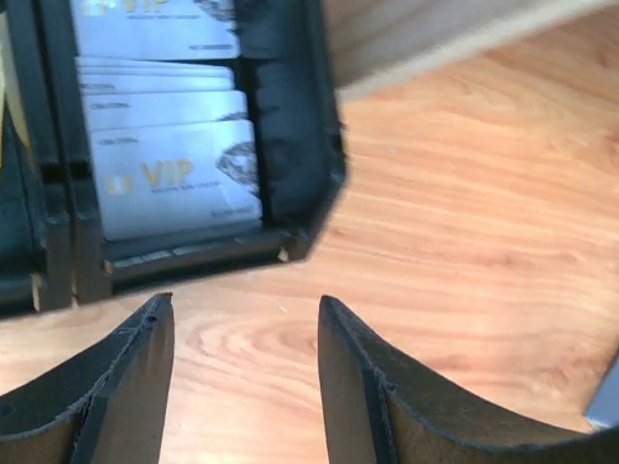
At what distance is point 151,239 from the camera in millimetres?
267

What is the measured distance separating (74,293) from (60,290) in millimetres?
10

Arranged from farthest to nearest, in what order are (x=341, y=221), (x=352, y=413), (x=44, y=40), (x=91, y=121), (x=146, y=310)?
(x=341, y=221) > (x=91, y=121) > (x=44, y=40) > (x=146, y=310) > (x=352, y=413)

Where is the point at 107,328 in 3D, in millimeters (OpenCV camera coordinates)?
(-104, 49, 272)

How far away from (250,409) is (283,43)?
0.650 feet

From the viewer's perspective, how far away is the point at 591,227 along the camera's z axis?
1.502ft

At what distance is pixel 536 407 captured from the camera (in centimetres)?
42.5

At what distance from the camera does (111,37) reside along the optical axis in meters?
0.268

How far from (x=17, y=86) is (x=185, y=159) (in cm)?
10.5

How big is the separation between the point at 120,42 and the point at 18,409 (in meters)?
0.241

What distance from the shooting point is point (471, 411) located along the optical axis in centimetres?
7.9

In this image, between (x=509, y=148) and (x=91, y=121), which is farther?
(x=509, y=148)

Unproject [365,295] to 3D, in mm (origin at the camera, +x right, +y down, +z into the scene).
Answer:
(34, 40, 351)

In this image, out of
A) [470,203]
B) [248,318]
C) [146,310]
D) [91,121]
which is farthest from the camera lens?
[470,203]

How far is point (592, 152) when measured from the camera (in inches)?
18.10

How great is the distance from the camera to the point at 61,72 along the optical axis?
0.188m

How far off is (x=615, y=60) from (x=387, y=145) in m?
0.244

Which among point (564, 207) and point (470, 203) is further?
point (564, 207)

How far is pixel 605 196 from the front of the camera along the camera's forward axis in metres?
0.466

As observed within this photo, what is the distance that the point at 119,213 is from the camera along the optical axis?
0.265 meters

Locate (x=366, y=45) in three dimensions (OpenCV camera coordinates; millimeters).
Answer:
(26, -87, 262)

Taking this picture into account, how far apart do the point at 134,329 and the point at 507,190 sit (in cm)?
35.5
